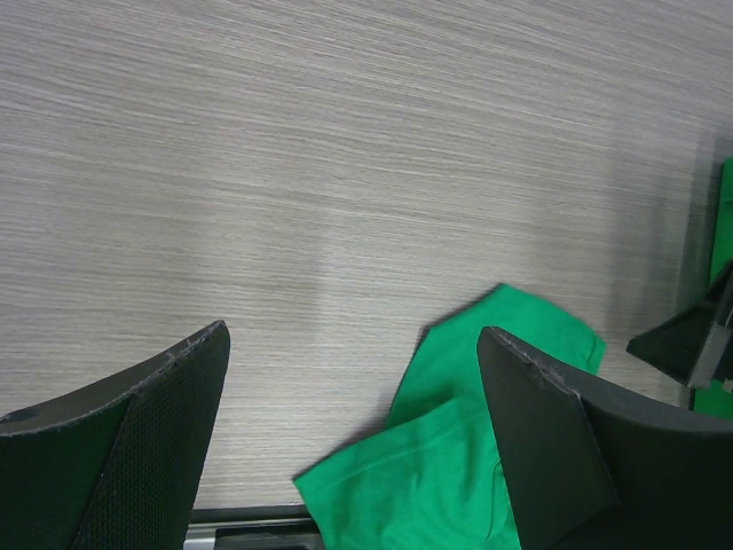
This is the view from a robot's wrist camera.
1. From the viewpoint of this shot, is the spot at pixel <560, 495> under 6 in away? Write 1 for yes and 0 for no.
1
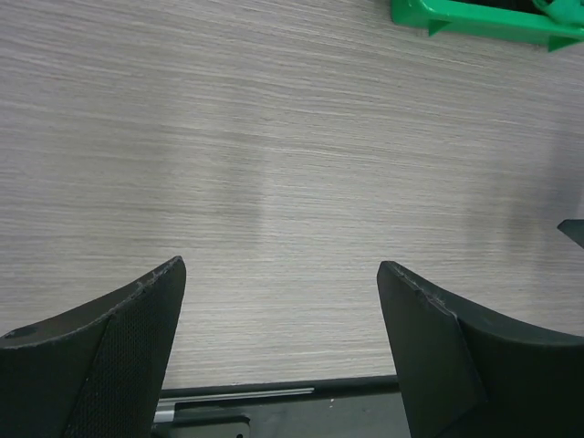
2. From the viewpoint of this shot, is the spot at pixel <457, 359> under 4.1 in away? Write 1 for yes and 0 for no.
1
